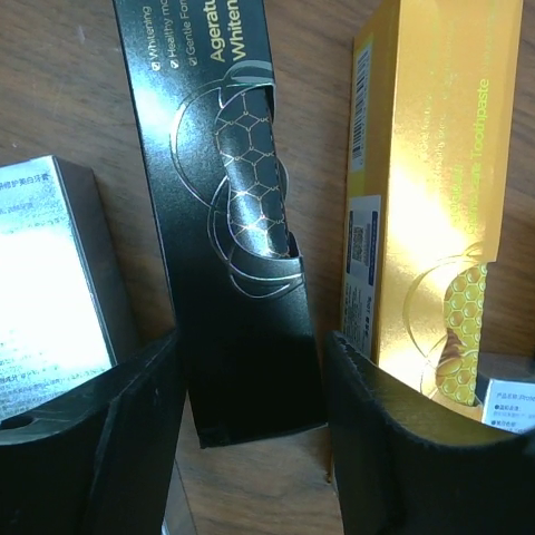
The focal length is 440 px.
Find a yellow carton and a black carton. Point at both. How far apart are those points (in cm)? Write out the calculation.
Yellow carton: pixel (434, 60), depth ≈ 12.6 cm
Black carton: pixel (198, 58), depth ≈ 11.8 cm
Gap in the image plane ≈ 6.7 cm
Depth gap = 12.6 − 11.8 = 0.8 cm
Straight-line distance = √(gap in the image plane² + depth gap²) = √(6.7² + 0.8²) = 6.7 cm
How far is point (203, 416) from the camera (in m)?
0.130
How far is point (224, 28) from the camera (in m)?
0.118
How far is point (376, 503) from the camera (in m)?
0.081
